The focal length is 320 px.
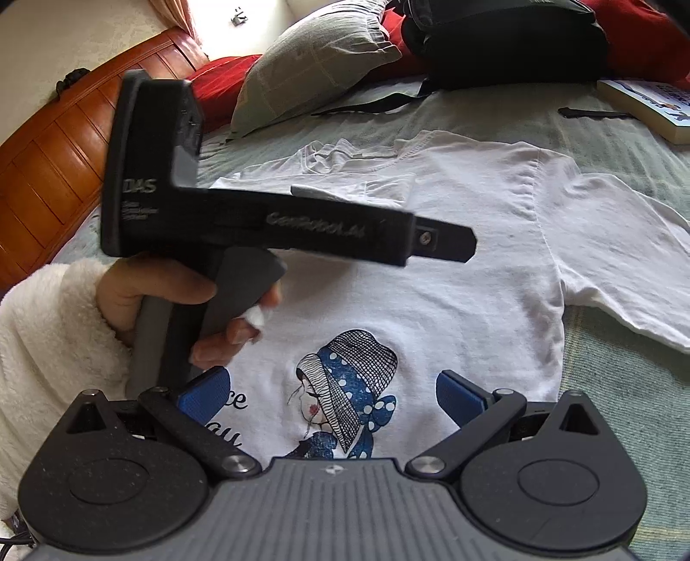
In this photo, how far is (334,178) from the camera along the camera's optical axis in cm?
33.6

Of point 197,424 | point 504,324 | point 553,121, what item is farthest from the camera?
point 553,121

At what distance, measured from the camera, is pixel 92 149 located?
0.962 metres

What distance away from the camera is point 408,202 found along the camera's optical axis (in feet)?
0.859

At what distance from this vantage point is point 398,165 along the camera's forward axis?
1.023 ft

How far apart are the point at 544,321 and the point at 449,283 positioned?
6.6 cm

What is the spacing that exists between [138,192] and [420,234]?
124mm

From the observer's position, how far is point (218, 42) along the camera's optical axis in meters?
1.445

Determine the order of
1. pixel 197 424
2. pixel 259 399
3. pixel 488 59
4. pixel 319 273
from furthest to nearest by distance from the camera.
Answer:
pixel 488 59 → pixel 319 273 → pixel 259 399 → pixel 197 424

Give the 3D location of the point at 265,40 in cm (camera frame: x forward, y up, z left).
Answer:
(173.2, 184.0, 49.6)

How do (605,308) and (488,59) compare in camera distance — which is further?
(488,59)

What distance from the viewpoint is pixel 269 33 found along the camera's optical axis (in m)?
1.739

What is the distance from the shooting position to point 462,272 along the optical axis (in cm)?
19.6

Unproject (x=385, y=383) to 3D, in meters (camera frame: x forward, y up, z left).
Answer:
(0.171, -0.048, -0.028)

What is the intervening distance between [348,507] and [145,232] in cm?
12.7

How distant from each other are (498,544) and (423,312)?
162 mm

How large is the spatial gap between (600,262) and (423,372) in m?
0.142

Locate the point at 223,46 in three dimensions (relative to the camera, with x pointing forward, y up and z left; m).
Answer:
(1.484, 1.581, 0.700)

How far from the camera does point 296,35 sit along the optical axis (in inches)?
22.69

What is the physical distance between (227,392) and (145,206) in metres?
0.086

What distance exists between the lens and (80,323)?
0.475ft

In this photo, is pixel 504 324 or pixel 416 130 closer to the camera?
pixel 504 324

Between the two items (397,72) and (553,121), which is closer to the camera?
(553,121)
